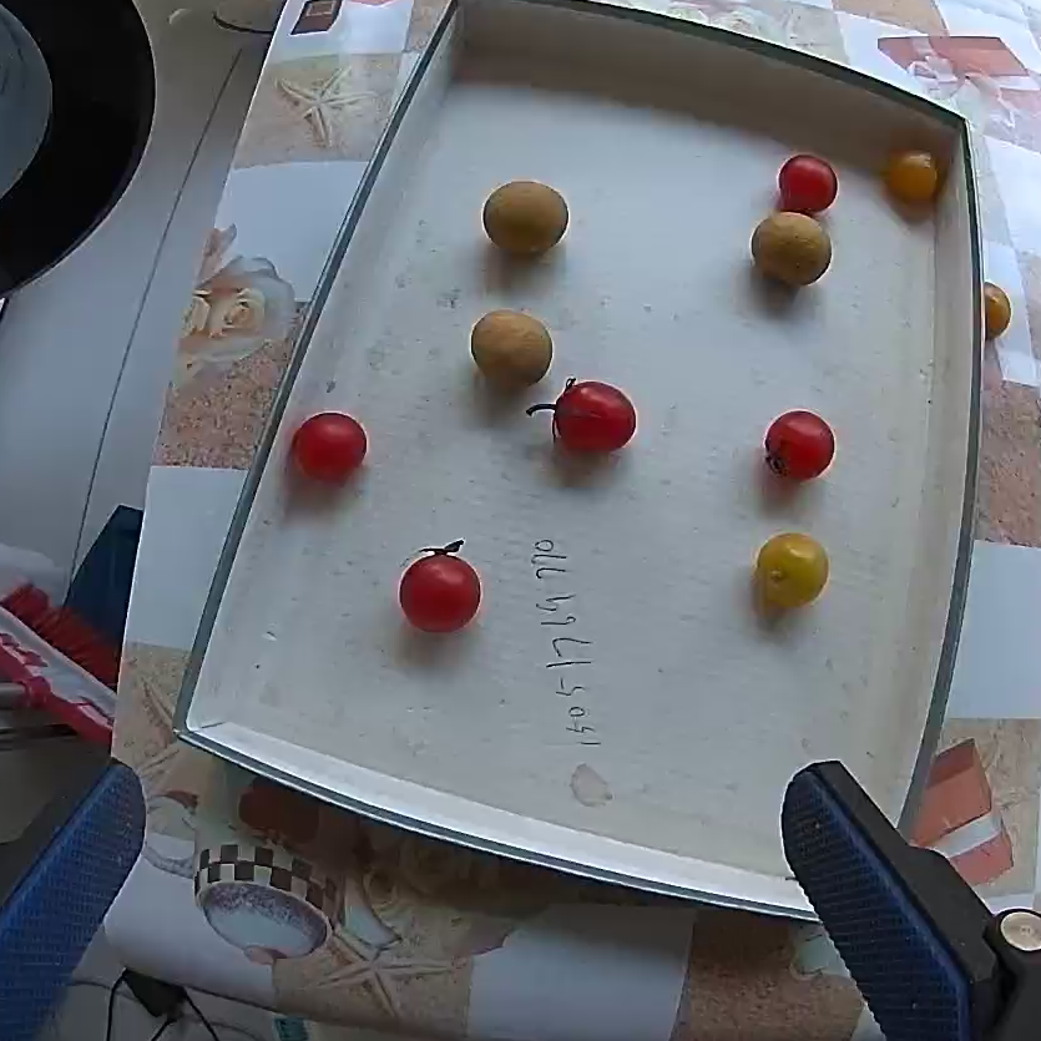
Question: Hey, how wide's the red tomato at <440, 586>?
A) 2.4 cm B) 5.0 cm
Answer: A)

Question: Please give distance of the red tomato at <440, 586> from the shallow white tray at <614, 570>.
A) 5.4 cm B) 10.3 cm
Answer: A)

